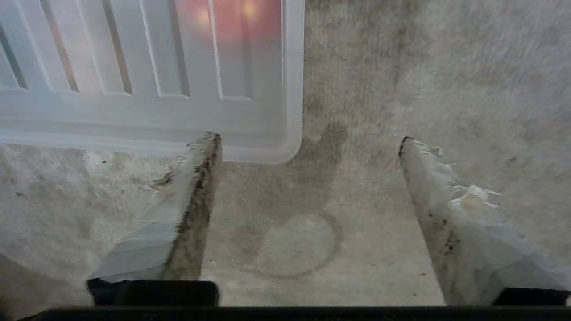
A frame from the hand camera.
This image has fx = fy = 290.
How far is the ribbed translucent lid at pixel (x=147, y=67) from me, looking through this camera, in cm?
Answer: 19.9 cm.
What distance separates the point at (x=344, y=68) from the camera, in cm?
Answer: 20.8 cm.
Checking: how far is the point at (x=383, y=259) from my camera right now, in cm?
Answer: 28.4 cm.
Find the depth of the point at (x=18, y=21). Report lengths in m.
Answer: 0.203 m.
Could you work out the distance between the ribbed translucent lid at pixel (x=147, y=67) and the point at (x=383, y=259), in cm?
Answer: 26.6 cm.
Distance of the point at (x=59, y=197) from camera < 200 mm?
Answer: No.
